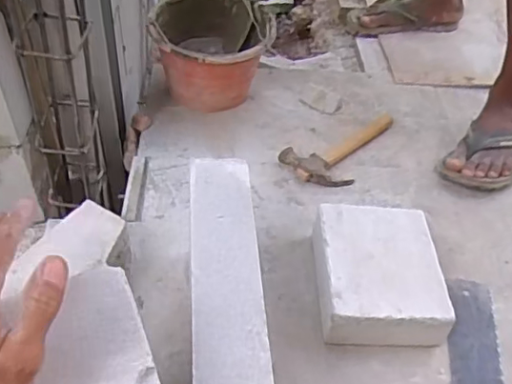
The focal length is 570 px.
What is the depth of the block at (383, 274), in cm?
80.8
